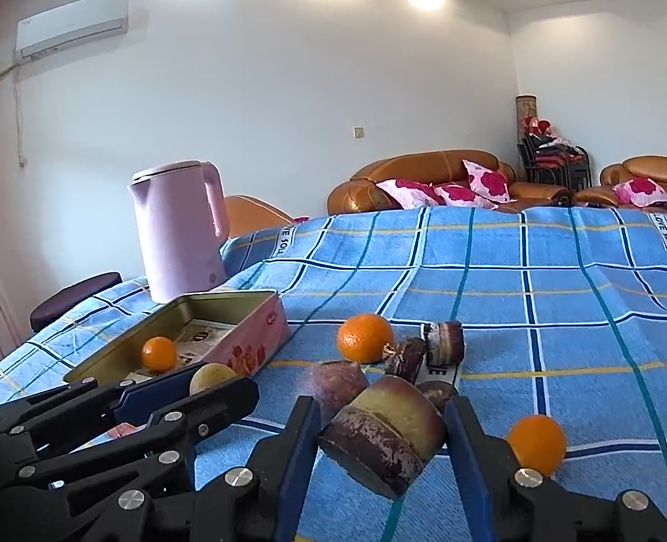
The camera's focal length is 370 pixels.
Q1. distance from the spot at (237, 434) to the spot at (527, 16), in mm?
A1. Roughly 5192 mm in a straight line.

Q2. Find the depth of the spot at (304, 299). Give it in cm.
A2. That's 46.4 cm.

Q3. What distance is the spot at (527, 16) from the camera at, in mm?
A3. The spot at (527, 16) sits about 3378 mm away.

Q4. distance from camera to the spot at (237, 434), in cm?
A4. It's 23.8 cm away.

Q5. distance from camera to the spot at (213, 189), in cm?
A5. The depth is 64.8 cm.

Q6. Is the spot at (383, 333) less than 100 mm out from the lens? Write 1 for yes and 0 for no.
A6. 0

